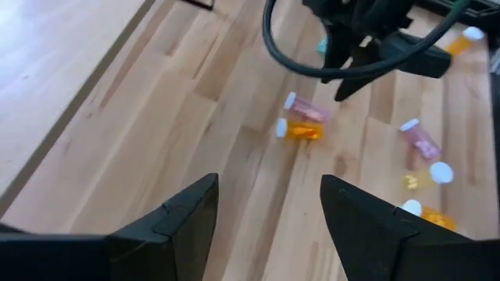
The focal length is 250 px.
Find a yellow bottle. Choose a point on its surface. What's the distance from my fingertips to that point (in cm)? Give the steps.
Where the fingertips would meet: pixel (275, 186), depth ≈ 11.0 cm
Yellow bottle: pixel (291, 129), depth ≈ 35.6 cm
Forward = object depth - fingertip depth = 35.6 - 11.0 = 24.6 cm
Right of the fingertips ≈ 4.5 cm
Down from the fingertips ≈ -3.7 cm
Distance = √(forward² + right² + down²) = √(24.6² + 4.5² + (-3.7)²) = 25.3 cm
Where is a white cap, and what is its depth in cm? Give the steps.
Position in the image: (441, 171)
Edge pixels: (430, 172), (453, 172)
Size in the image = 453 - 430 = 23 px
Physical size ≈ 2.8 cm
Depth = focal length × physical size / size in the image = 250 × 2.8 / 23 = 30.4 cm
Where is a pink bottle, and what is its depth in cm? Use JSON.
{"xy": [298, 104], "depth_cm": 38.4}
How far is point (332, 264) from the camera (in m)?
0.32
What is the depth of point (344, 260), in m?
0.09
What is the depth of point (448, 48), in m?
0.46
